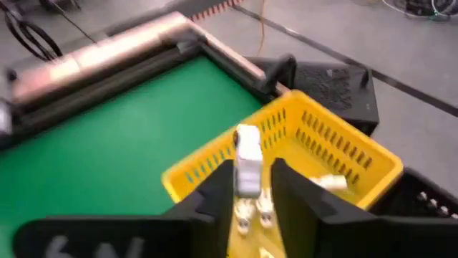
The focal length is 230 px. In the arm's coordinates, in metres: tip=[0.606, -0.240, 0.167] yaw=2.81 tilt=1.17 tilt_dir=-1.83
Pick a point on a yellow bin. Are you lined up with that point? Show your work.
Yellow bin: at (336, 153)
Spot straight below the gripper: (252, 169)
Offset right in the image ≈ 0.077 m
Offset up in the image ≈ 0.077 m
Image right, in the arm's axes = (cos(yaw), sin(yaw)) = (cos(2.81), sin(2.81)) = (-0.946, 0.326)
Image up, in the arm's axes = (-sin(yaw), cos(yaw)) = (-0.326, -0.946)
Move = offset right · image right + offset up · image up = 0.077 · (-0.946, 0.326) + 0.077 · (-0.326, -0.946) = (-0.098, -0.048) m
New position = tip + move = (0.606, -0.240) + (-0.098, -0.048) = (0.508, -0.288) m
Distance to move = √((-0.098)² + (-0.048)²) = 0.109 m
Lined up (within 0.02 m)? 0.109 ≥ 0.02, so no
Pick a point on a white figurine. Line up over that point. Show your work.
White figurine: at (248, 159)
Spot straight below the gripper: (252, 169)
Offset right in the image ≈ 0.000 m
Offset up in the image ≈ -0.003 m
Image right, in the arm's axes = (cos(yaw), sin(yaw)) = (cos(2.81), sin(2.81)) = (-0.946, 0.326)
Image up, in the arm's axes = (-sin(yaw), cos(yaw)) = (-0.326, -0.946)
Move = offset right · image right + offset up · image up = 0.000 · (-0.946, 0.326) + (-0.003) · (-0.326, -0.946) = (0.001, 0.003) m
New position = tip + move = (0.606, -0.240) + (0.001, 0.003) = (0.607, -0.237) m
Distance to move = √(0.001² + 0.003²) = 0.003 m
Lined up before the move (within 0.02 m)? 0.003 < 0.02, so yes
